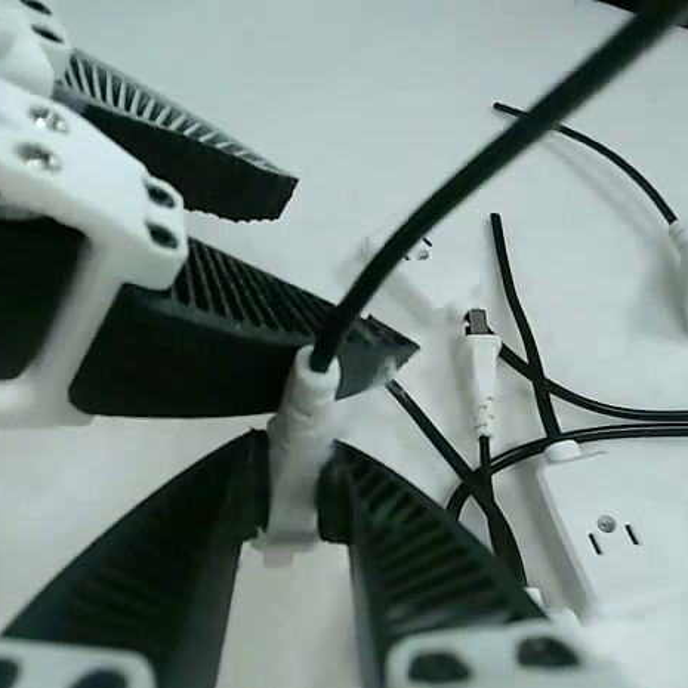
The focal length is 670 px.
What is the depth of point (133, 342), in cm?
9.2
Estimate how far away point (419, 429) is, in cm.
25.3
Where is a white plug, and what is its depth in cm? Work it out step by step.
Location: (611, 540)
Opposite edges: (574, 443), (637, 608)
Apparent size = sqrt((637 - 574)**2 + (608 - 443)**2) = 177 px
Physical size ~ 5.3 cm
Distance = focal length * physical size / apparent size = 670 * 5.3 / 177 = 20.1 cm
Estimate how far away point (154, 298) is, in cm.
9.0
